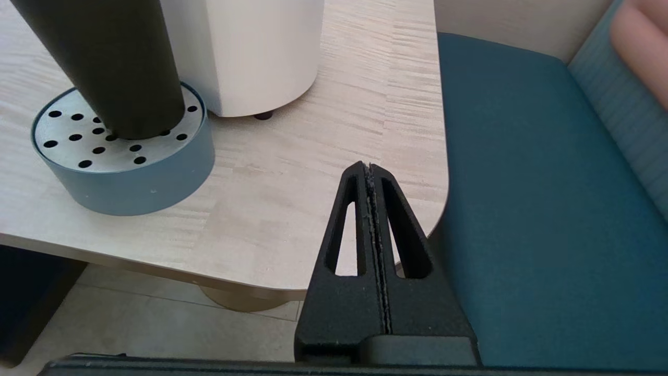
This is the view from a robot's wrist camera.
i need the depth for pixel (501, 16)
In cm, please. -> 113.6 centimeters
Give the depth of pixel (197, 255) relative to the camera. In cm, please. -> 24.0 centimeters
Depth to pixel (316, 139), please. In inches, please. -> 13.1 inches
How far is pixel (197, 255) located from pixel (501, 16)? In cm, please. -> 128.8 centimeters
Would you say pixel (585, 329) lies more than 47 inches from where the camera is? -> no
